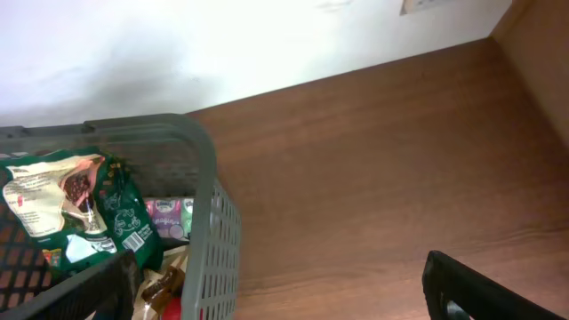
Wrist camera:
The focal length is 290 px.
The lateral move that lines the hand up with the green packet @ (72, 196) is 0.292 metres left.
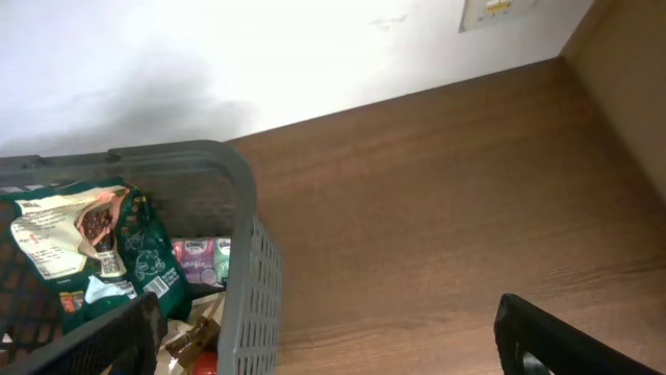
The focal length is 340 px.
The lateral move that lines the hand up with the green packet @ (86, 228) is 0.305 metres left.
